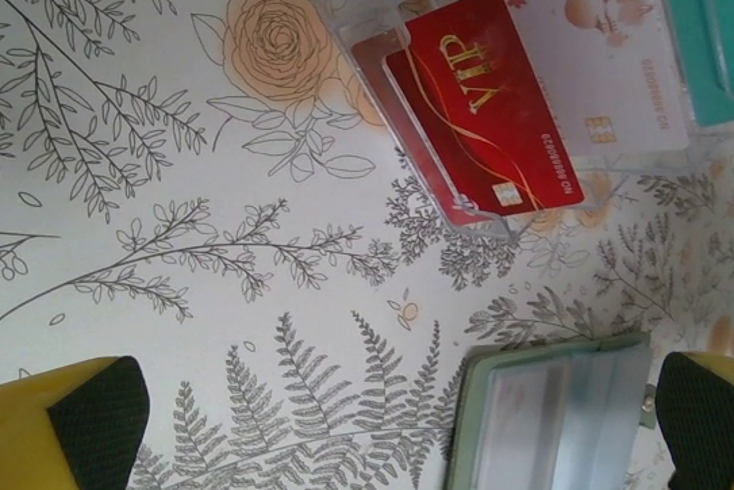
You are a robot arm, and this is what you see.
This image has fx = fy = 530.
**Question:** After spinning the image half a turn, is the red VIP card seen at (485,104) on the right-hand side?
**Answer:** no

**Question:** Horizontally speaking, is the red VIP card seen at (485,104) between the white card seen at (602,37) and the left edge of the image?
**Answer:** yes

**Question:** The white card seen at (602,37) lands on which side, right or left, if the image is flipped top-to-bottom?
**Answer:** right

